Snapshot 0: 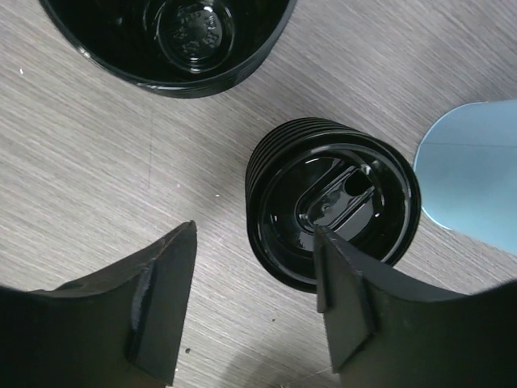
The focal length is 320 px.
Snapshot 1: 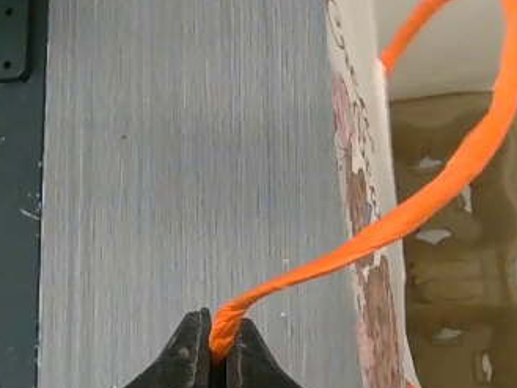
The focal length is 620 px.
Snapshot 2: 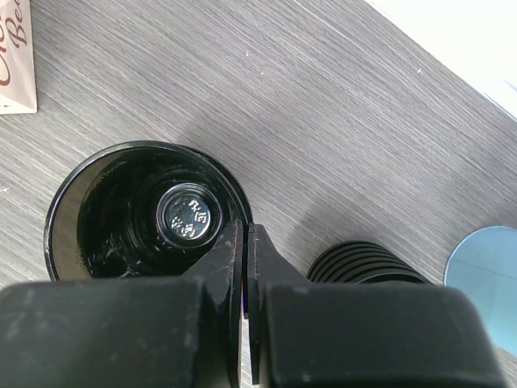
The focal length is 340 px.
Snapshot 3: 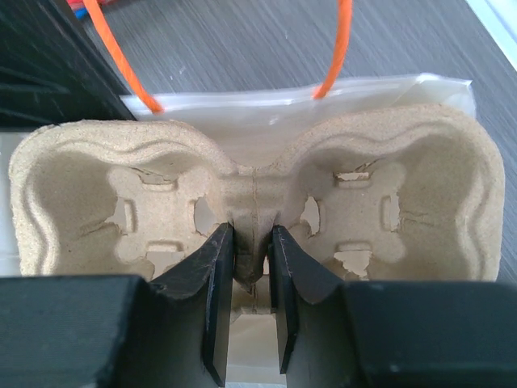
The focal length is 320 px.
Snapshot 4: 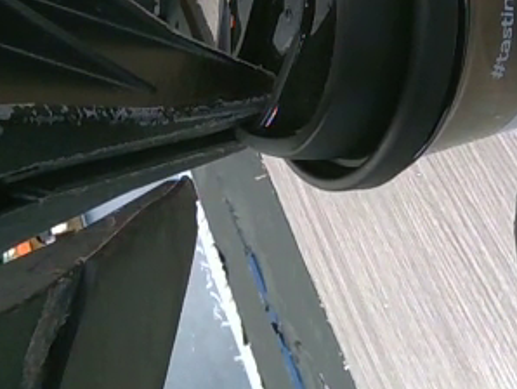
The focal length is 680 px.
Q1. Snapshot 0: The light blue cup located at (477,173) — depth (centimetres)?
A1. 19.5 cm.

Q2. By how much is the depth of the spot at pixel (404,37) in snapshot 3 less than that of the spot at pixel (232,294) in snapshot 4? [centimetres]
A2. 8.8 cm.

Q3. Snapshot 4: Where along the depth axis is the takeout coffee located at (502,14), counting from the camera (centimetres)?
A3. 14.9 cm.

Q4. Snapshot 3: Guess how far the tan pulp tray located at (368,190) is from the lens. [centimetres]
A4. 16.3 cm.

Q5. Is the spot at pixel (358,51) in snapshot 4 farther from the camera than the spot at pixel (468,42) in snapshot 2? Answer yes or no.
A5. No.

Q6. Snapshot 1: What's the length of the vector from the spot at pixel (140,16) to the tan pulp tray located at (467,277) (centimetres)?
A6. 28.5 cm.

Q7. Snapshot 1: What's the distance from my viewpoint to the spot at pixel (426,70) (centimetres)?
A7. 32.5 cm.

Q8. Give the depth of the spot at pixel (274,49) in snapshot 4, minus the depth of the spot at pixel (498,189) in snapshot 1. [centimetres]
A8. -18.2 cm.

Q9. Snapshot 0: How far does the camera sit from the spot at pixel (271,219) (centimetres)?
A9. 17.3 cm.

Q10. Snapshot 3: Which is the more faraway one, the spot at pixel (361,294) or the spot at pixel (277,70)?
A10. The spot at pixel (277,70).

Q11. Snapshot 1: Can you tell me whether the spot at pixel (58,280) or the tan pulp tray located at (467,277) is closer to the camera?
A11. The tan pulp tray located at (467,277).

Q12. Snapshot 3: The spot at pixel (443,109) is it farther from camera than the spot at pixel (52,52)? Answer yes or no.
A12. Yes.

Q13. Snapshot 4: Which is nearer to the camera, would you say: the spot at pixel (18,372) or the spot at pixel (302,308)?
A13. The spot at pixel (18,372).

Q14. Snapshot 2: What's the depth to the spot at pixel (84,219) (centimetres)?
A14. 16.0 cm.

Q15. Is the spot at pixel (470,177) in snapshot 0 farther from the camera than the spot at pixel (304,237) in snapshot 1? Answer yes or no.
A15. No.

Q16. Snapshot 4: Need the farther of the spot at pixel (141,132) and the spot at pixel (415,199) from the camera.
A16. The spot at pixel (415,199).

